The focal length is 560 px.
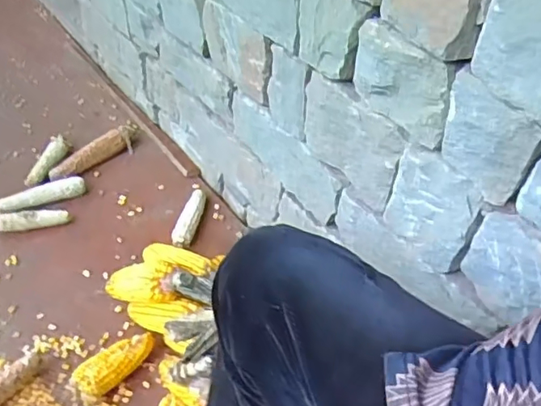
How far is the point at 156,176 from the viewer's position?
4.065 ft

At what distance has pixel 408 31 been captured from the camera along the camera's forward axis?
22.56 inches

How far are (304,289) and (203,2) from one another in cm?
65.5

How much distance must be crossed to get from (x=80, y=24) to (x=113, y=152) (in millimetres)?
470

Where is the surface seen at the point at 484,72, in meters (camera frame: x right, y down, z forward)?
(0.204, -0.125, 0.528)

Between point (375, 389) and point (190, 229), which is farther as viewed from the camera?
point (190, 229)

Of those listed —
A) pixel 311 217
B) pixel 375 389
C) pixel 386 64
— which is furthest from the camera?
pixel 311 217

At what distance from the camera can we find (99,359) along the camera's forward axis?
0.863 metres

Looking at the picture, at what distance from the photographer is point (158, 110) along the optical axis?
4.190 feet

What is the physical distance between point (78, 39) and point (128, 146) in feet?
1.525

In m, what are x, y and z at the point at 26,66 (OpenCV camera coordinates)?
(-0.616, -0.344, 1.456)

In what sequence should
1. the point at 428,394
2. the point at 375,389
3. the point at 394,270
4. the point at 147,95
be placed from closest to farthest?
the point at 428,394 < the point at 375,389 < the point at 394,270 < the point at 147,95

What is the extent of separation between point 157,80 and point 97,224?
0.327m

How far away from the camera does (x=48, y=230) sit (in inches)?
43.01

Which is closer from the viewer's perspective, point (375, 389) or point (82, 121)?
point (375, 389)

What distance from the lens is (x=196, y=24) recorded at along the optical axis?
945 mm

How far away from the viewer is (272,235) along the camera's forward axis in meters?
0.443

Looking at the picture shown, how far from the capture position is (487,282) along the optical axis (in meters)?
0.656

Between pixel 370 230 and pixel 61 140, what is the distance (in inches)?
29.84

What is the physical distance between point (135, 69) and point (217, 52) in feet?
1.357

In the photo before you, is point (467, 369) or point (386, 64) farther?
point (386, 64)

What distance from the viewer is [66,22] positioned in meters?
1.572

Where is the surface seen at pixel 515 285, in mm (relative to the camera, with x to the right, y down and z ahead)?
(273, 92, 614)
